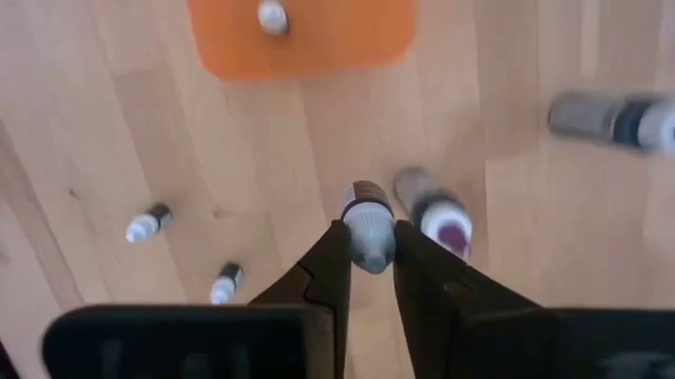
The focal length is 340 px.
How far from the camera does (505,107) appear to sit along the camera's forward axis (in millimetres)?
274

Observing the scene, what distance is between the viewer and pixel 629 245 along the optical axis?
314mm

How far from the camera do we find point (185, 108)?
0.266 metres

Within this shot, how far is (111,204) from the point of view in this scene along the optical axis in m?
0.286

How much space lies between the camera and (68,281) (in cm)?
30.5

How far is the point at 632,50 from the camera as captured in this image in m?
0.265

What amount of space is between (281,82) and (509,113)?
18.5 centimetres

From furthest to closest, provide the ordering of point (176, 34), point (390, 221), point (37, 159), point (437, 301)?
point (37, 159), point (176, 34), point (390, 221), point (437, 301)

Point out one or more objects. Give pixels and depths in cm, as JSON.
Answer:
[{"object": "whitish cap", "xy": [368, 234], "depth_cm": 10.0}]

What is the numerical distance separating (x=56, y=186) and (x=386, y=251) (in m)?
0.307

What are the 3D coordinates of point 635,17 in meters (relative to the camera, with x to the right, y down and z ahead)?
(0.227, -0.133, 0.259)

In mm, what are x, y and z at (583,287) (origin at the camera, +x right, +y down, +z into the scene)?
(236, 93, 325)

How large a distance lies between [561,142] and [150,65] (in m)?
0.335

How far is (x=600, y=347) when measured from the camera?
35mm

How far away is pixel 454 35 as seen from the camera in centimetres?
25.8

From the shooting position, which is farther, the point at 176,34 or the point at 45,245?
the point at 45,245

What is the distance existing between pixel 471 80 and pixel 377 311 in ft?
0.722
